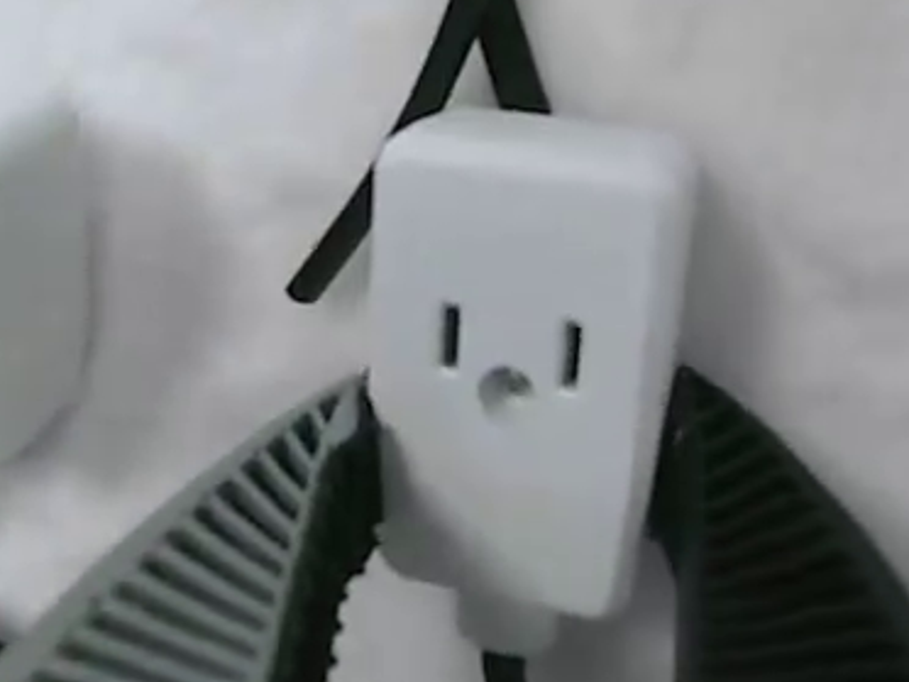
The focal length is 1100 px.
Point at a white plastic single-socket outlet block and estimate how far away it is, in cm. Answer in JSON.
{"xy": [531, 235], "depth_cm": 9.9}
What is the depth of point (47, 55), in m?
0.138
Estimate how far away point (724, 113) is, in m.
0.118
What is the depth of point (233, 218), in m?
0.137
